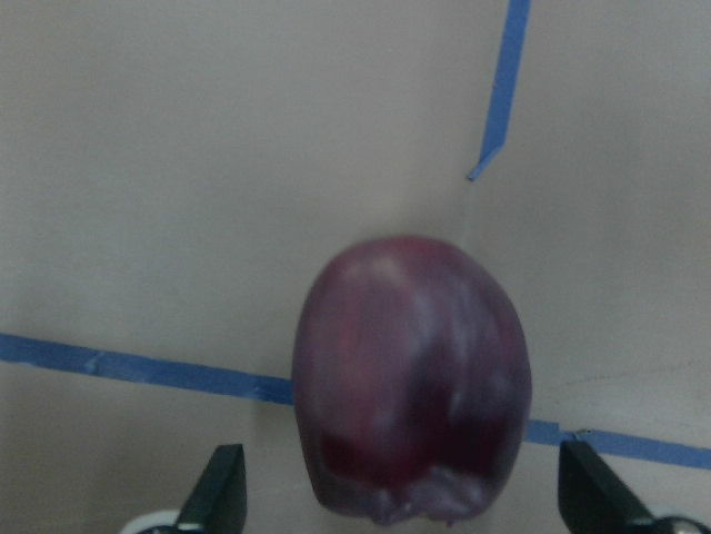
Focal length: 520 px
Check whether the distance from the camera to the spot at (x=660, y=327) is below 0.16 m.
A. No B. Yes

A

How far is the spot at (x=646, y=41) from where the picture was taken?
A. 0.141 m B. 0.247 m

B

I want to know how far the spot at (x=676, y=236) is from the camera.
A. 0.252 m B. 0.481 m C. 0.917 m

A

